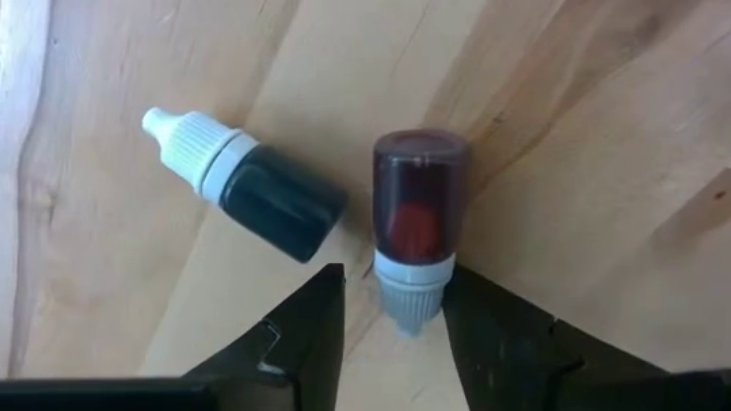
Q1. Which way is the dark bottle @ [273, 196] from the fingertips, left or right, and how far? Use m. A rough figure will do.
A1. left: 0.03 m

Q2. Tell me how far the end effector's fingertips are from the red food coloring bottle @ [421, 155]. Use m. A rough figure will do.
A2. 0.04 m

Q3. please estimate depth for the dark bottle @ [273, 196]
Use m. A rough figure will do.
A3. 0.10 m

